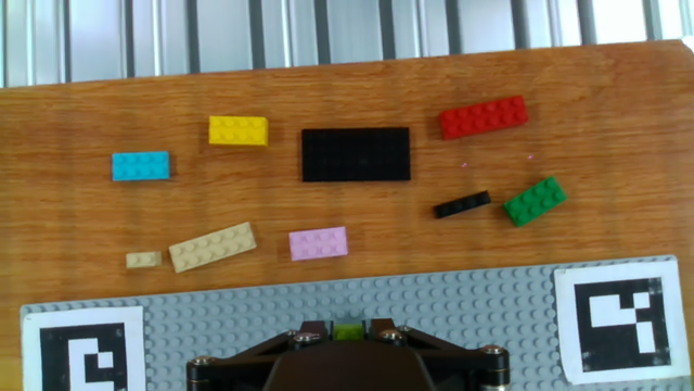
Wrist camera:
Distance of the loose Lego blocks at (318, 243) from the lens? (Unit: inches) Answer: 11.1 in
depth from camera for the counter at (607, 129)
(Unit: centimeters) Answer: 29.3 cm
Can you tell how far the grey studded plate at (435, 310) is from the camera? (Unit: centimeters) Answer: 28.4 cm
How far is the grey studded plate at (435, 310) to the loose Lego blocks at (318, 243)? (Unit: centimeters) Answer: 7.8 cm
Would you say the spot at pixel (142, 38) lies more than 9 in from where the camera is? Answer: yes
